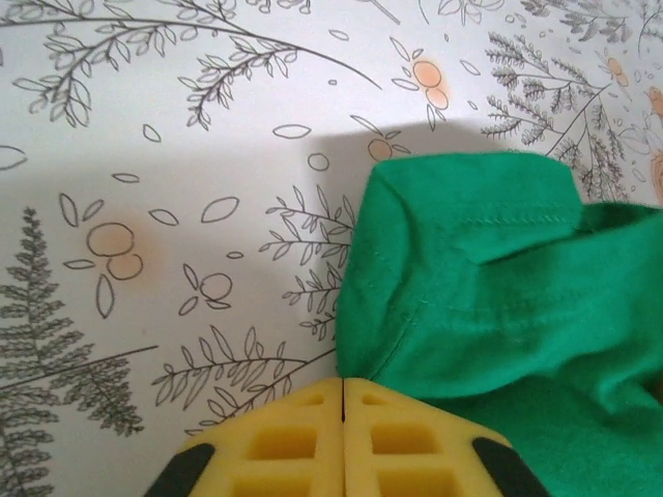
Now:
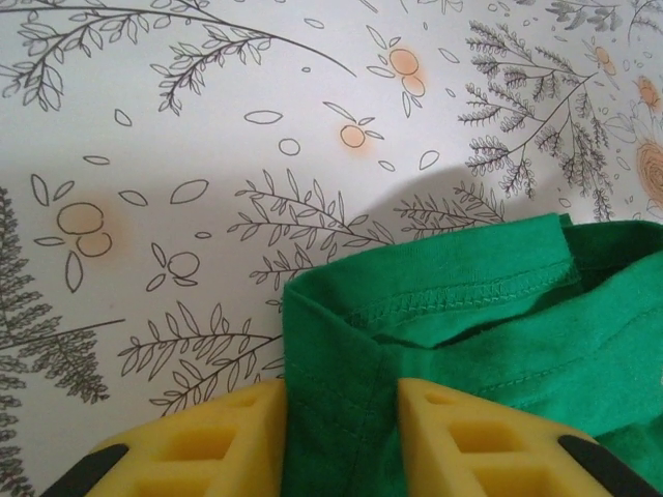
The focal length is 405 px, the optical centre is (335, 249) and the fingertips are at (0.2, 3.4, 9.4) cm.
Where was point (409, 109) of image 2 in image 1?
[434, 122]
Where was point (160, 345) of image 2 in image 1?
[194, 372]
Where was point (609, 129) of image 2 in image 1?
[624, 141]
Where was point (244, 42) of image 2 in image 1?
[271, 55]
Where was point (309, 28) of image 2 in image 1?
[334, 40]
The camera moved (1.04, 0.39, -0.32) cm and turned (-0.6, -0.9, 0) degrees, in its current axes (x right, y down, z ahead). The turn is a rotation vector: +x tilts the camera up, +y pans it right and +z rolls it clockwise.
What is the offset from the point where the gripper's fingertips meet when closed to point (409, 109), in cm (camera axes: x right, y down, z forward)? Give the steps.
Match in image 1: (434, 122)
Lens distortion: small
With the camera's turn undone = (434, 122) rotated by (0.6, 0.9, 0) degrees = (441, 117)
Shift in x = 441 - 409 = 32 px
Pixels from centre = 441 - 335 = 106 px
Depth = (focal length * move right - pixels from centre * move ahead) / shift = (405 * 1.04 - 106 * (-0.32)) / 32 = (421.2 - (-33.92)) / 32 = 455.12 / 32 = 14.2 cm
Right of the camera = (x - centre x) * depth / focal length = (409 - 335) * 14.2 / 405 = 2.6 cm
Down from the camera = (y - centre y) * depth / focal length = (109 - 249) * 14.2 / 405 = -4.9 cm
From the fingertips = (right, down, depth) - fingertips = (2.6, -4.9, 14.2) - (0.2, 3.4, 9.4) = (2.4, -8.3, 4.8) cm
Between the fingers? no
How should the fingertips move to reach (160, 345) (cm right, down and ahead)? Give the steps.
Match in image 1: (194, 372)
Lens distortion: small
With the camera's turn undone = (194, 372) rotated by (0.6, 0.9, 0) degrees = (202, 367)
Shift in x = 202 - 160 = 42 px
Pixels from centre = 202 - 335 = -133 px
Depth = (focal length * move right - pixels from centre * move ahead) / shift = (405 * 1.04 - (-133) * (-0.32)) / 42 = (421.2 - 42.56) / 42 = 378.64 / 42 = 9.0 cm
Right of the camera = (x - centre x) * depth / focal length = (160 - 335) * 9.0 / 405 = -3.9 cm
Down from the camera = (y - centre y) * depth / focal length = (345 - 249) * 9.0 / 405 = 2.1 cm
From the fingertips = (right, down, depth) - fingertips = (-3.9, 2.1, 9.0) - (0.2, 3.4, 9.4) = (-4.1, -1.3, -0.4) cm
Between the fingers? maybe
